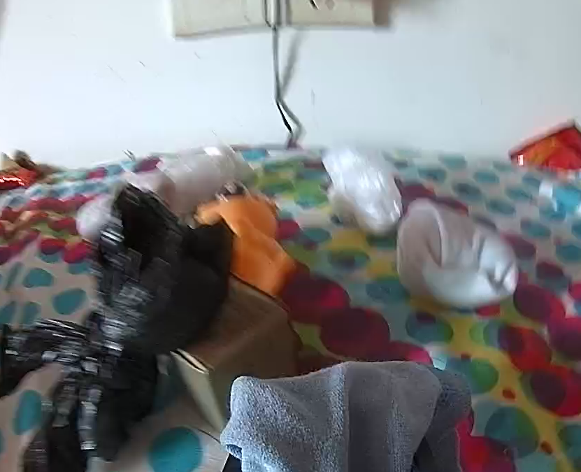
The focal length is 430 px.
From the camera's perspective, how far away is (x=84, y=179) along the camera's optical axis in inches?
15.97

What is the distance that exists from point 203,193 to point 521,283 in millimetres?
219

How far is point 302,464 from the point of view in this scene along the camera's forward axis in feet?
0.285

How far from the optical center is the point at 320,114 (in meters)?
0.384

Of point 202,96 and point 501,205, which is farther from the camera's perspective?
point 202,96

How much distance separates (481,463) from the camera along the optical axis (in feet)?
0.457

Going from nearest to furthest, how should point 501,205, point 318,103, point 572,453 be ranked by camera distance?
point 572,453
point 501,205
point 318,103

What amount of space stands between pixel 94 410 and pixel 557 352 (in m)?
0.216

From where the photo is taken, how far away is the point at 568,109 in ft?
1.098

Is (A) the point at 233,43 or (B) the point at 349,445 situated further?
(A) the point at 233,43

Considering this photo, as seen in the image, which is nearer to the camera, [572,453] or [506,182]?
[572,453]

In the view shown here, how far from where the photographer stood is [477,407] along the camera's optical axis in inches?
6.30

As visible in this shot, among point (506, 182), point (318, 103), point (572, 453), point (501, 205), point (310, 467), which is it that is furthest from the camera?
point (318, 103)

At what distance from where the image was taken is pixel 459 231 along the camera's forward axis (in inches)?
7.68

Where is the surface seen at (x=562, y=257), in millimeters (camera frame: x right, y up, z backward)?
(179, -6, -247)

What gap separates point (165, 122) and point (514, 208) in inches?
12.66

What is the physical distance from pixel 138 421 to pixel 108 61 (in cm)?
34.1

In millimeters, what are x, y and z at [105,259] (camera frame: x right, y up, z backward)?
(-62, -5, -136)

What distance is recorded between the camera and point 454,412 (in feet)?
0.352

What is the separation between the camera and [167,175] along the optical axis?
29.3 centimetres

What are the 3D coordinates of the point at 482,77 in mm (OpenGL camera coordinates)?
(162, 149, -339)

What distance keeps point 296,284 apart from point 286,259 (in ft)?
0.129

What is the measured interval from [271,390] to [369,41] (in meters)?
0.323
